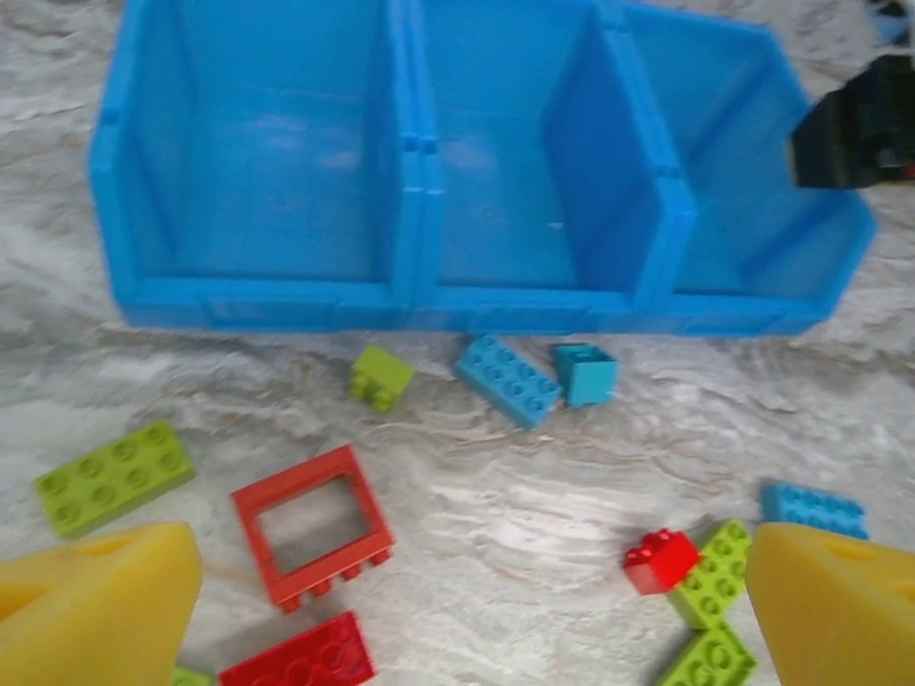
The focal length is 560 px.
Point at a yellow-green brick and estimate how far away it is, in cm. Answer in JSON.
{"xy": [379, 379], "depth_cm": 31.9}
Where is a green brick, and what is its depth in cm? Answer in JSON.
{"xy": [129, 472], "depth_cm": 27.5}
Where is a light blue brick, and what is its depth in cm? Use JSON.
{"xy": [491, 368], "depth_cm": 35.1}
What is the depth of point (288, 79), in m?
0.421
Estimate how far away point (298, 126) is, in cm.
42.3
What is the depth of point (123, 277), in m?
0.273
